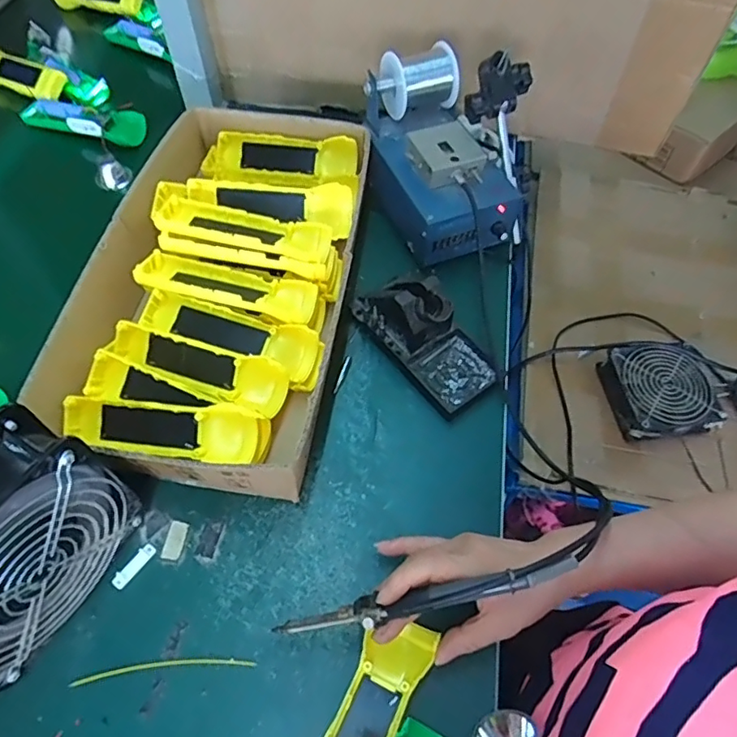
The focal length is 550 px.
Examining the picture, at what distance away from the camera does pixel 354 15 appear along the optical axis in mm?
691

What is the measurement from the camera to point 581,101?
735mm

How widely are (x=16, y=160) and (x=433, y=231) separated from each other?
859 millimetres

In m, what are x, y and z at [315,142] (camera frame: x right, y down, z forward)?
(-0.061, -0.260, 0.638)

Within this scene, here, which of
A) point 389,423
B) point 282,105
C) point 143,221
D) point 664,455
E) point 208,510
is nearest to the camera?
point 208,510

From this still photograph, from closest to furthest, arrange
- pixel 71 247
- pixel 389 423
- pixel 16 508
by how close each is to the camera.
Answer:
pixel 16 508, pixel 389 423, pixel 71 247

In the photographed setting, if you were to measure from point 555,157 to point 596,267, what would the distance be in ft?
0.734

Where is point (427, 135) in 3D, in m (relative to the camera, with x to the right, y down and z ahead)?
(0.063, -0.249, 0.592)

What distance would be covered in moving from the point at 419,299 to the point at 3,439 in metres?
0.329

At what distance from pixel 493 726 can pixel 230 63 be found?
2.640ft

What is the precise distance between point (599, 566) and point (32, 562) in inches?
15.10

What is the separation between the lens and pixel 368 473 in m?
0.480

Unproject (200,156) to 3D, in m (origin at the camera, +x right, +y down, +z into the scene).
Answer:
(-0.200, -0.253, 0.664)

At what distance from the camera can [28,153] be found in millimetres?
1016

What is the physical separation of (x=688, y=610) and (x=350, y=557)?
24.1cm

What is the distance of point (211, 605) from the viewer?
41.9 cm

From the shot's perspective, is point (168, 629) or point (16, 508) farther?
point (168, 629)

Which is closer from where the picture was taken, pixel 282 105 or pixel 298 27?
pixel 298 27

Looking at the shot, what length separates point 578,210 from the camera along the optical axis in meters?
0.899

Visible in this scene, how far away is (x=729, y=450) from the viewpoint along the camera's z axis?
2.320ft

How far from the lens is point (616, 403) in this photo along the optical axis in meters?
0.730

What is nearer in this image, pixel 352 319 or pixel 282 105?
pixel 352 319

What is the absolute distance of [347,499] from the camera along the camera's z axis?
0.468 metres
